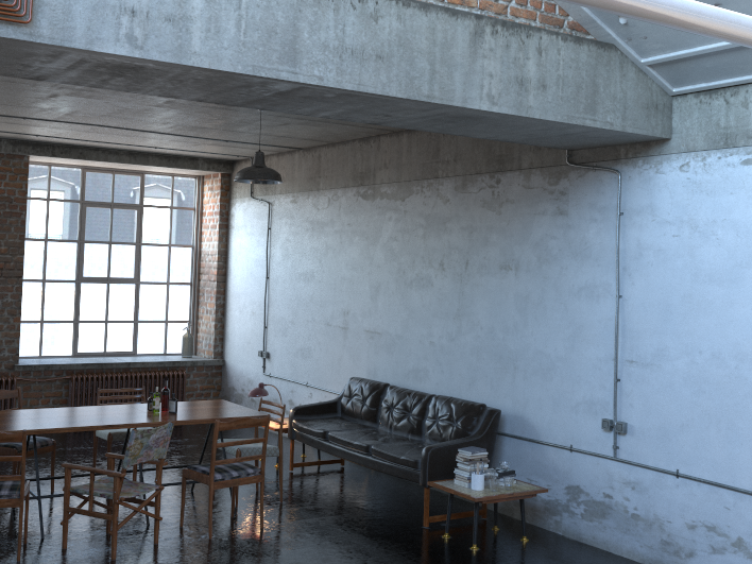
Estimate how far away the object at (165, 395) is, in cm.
886.7
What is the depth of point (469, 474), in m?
8.220
